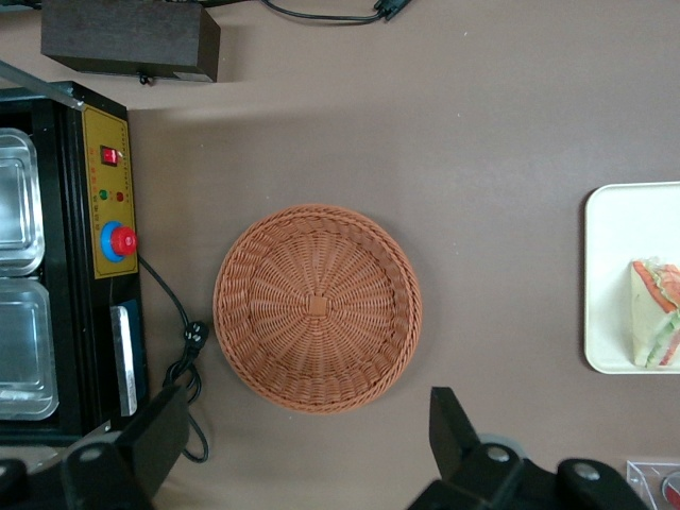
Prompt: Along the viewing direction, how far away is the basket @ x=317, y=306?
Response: The distance between the lens and the basket @ x=317, y=306 is 0.607 meters.

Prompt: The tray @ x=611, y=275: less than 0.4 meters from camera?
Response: no

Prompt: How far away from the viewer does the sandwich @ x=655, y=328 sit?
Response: In this image, the depth of the sandwich @ x=655, y=328 is roughly 0.515 meters.

